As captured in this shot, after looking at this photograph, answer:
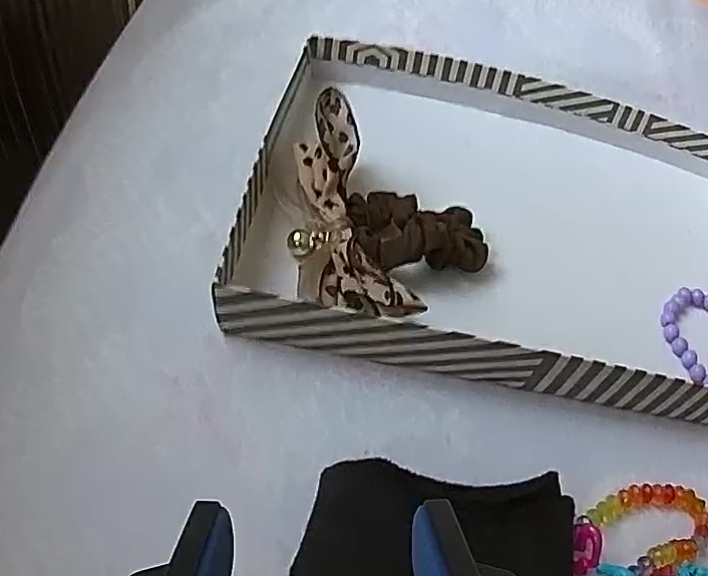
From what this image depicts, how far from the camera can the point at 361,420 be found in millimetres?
264

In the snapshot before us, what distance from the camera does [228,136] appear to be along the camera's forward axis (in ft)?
1.209

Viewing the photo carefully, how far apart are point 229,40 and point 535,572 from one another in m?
0.403

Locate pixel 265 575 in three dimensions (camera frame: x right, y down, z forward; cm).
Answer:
(-3.4, 11.0, 21.8)

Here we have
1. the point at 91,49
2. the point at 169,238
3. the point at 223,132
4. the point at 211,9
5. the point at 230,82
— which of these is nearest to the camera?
the point at 169,238

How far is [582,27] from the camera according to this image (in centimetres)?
46.0

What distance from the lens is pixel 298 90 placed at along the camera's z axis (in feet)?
1.239

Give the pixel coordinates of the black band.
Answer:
(364,533)

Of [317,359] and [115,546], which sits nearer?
[115,546]

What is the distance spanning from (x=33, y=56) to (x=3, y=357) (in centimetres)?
33.9

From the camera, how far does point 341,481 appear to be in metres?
0.220

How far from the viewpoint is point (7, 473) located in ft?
0.743

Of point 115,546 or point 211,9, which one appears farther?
point 211,9

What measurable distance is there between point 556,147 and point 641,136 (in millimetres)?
71

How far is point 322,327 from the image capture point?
265 millimetres

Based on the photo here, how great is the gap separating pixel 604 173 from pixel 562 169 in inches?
1.33

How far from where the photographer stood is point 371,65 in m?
0.406

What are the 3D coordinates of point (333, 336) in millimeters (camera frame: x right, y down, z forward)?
(-9, 21, 270)
